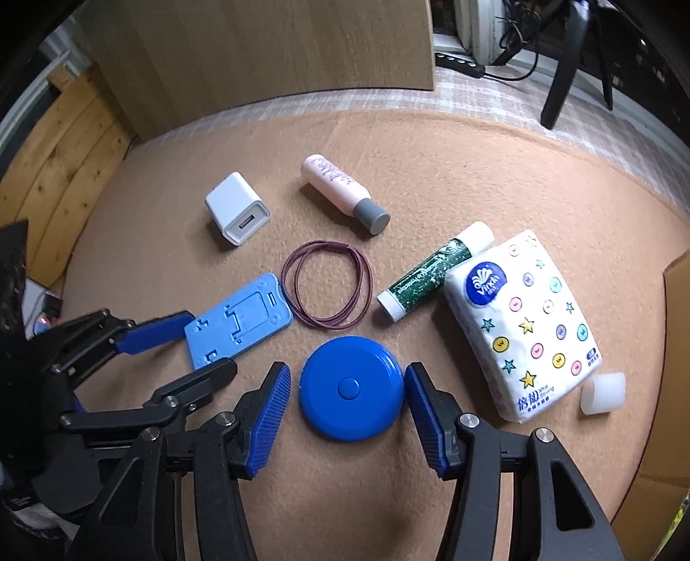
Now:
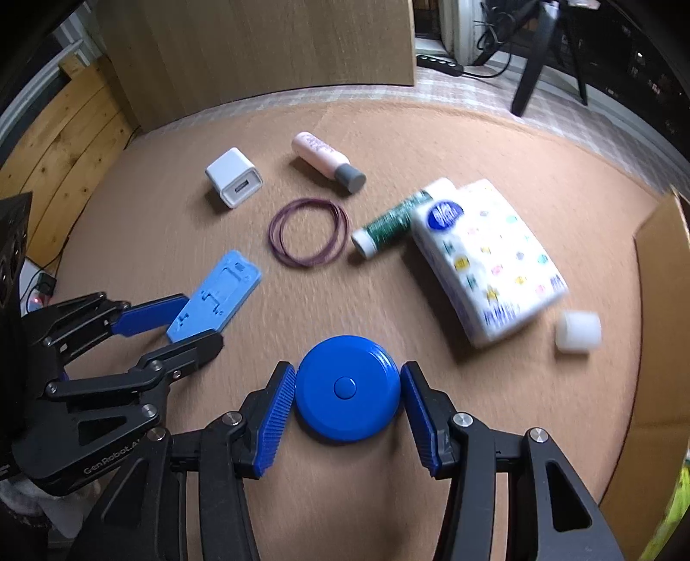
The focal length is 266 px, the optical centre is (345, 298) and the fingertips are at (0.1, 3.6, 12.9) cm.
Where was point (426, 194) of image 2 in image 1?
[461, 243]
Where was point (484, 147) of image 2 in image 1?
[517, 172]
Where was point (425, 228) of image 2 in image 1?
[463, 297]
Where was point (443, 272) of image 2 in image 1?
[479, 346]
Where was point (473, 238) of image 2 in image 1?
[515, 313]
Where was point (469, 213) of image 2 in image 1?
[512, 280]
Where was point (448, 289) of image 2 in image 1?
[482, 362]
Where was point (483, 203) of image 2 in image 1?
[526, 265]
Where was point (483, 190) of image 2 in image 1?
[526, 245]
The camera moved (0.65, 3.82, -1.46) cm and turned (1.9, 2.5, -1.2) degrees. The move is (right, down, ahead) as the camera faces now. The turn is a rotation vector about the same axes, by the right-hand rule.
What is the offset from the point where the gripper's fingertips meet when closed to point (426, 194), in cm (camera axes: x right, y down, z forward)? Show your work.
In image 1: (461, 243)
Lens distortion: too large to triangulate
Depth by eye ≈ 14.0 cm
Right of the camera ≈ 4.6 cm
Down from the camera ≈ -6.0 cm
From the fingertips = (right, down, depth) - fingertips = (4.6, -6.0, 14.0) - (0.1, 3.6, 12.9) = (4.5, -9.6, 1.1) cm
Between the fingers? no
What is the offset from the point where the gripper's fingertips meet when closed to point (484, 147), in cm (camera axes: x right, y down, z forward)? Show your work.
In image 1: (517, 172)
Lens distortion: too large to triangulate
Depth by eye ≈ 16.3 cm
Right of the camera ≈ 10.9 cm
Down from the camera ≈ -11.8 cm
From the fingertips = (right, down, depth) - fingertips = (10.9, -11.8, 16.3) - (0.1, 3.6, 12.9) = (10.8, -15.4, 3.4) cm
Between the fingers? no
